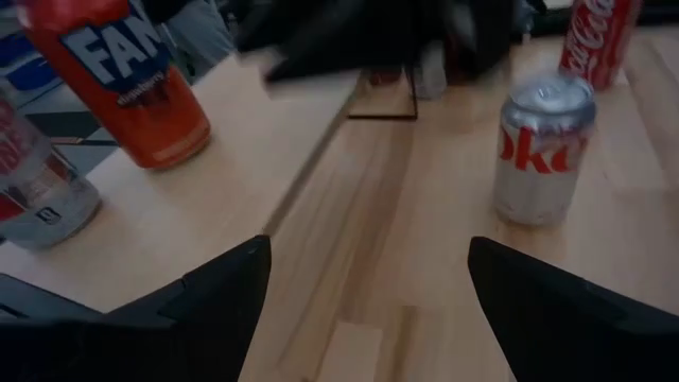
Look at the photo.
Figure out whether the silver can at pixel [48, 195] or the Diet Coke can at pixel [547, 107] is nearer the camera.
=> silver can
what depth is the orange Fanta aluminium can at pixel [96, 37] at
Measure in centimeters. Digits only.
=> 19.5
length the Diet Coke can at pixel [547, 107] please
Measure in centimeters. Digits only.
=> 12.9
